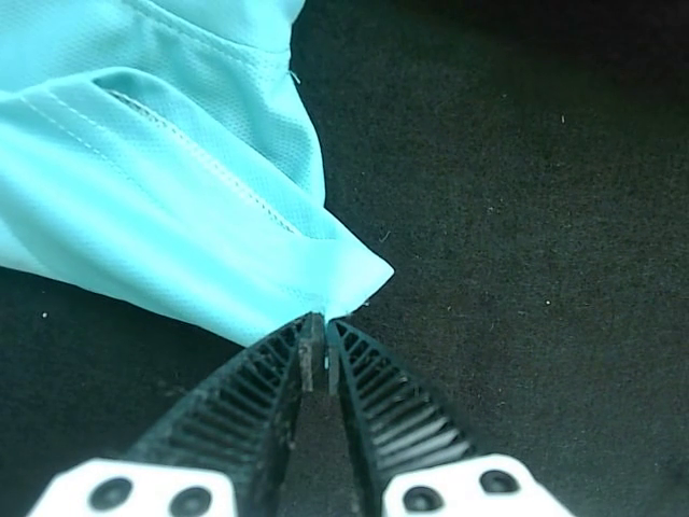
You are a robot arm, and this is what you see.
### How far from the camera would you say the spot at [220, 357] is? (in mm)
169 millimetres.

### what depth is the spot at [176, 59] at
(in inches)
About 5.6 inches.

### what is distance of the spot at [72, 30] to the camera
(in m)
Roughly 0.137 metres from the viewpoint.

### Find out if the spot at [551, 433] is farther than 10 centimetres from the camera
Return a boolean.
true

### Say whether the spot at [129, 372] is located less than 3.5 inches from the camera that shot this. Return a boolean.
false

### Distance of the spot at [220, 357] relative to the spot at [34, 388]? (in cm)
Around 6.2 centimetres, point to point.

